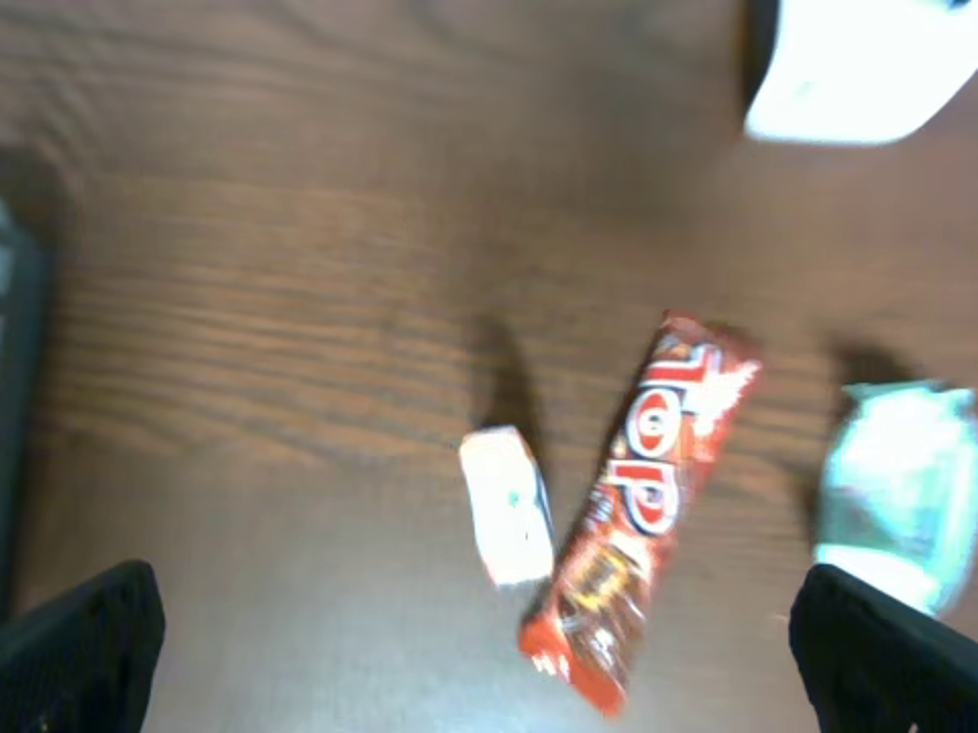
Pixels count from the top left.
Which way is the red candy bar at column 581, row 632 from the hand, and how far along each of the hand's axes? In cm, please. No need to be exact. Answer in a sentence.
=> To bring the fingertips to the red candy bar at column 581, row 632, the gripper must move 5 cm to the right, 15 cm down and 13 cm forward.
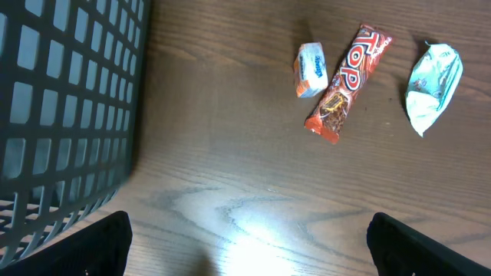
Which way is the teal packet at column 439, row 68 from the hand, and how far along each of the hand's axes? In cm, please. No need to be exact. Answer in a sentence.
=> To bring the fingertips to the teal packet at column 439, row 68, the gripper must move 25 cm to the right, 1 cm up and 25 cm forward.
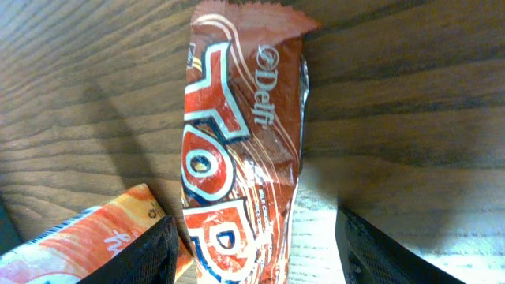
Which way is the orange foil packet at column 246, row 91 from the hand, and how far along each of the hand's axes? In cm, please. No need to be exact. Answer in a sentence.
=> To bring the fingertips to the orange foil packet at column 246, row 91, the gripper must move 0 cm to the left, 5 cm up and 1 cm forward.
